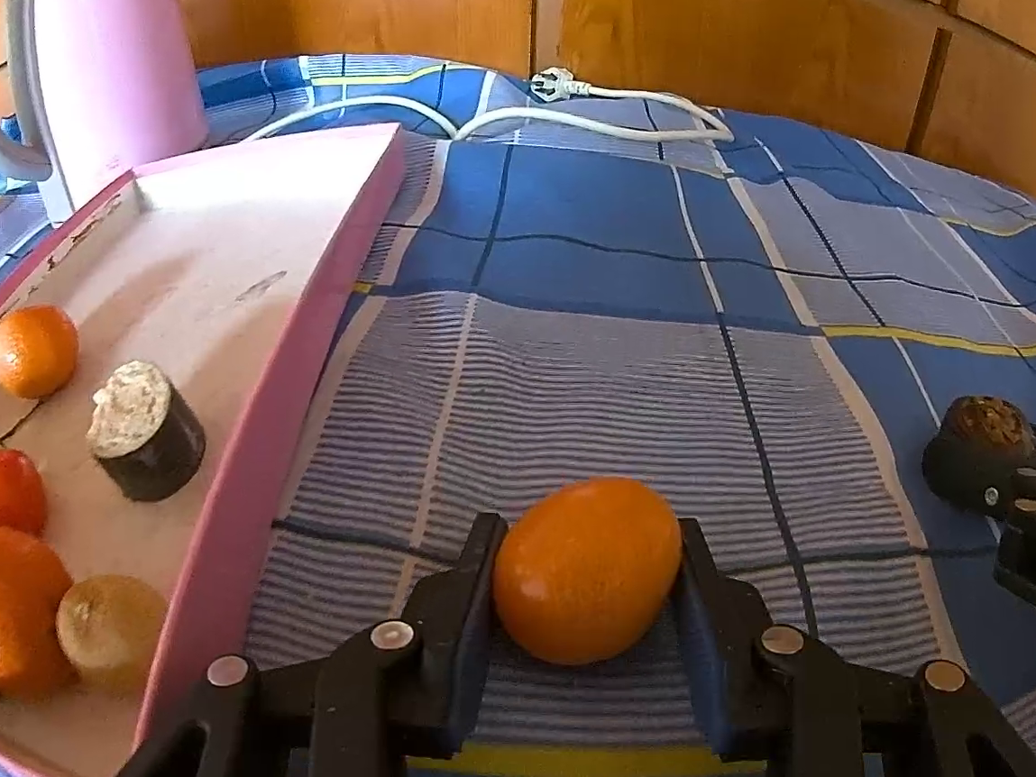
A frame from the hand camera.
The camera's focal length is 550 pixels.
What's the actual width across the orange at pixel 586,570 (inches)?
1.3 in
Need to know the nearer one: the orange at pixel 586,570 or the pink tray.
The orange
